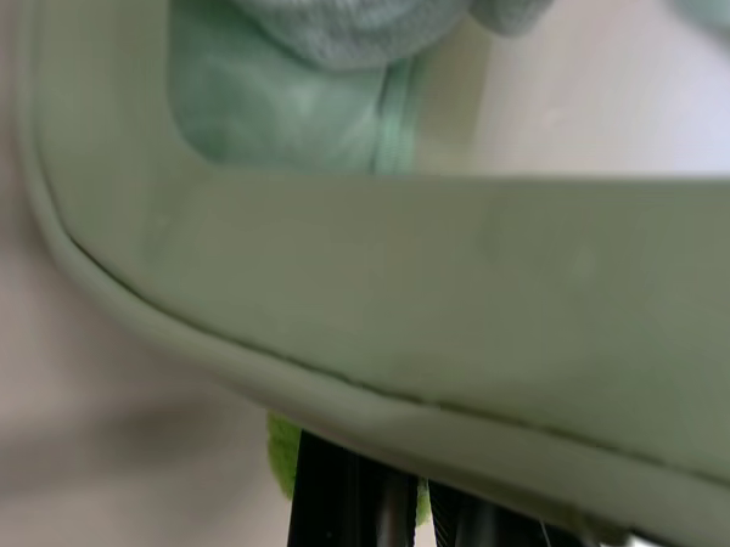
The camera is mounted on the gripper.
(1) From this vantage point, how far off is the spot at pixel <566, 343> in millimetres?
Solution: 69mm
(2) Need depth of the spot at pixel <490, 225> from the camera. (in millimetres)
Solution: 90mm
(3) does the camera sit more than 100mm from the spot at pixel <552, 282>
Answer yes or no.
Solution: no
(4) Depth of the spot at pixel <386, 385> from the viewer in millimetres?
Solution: 75mm
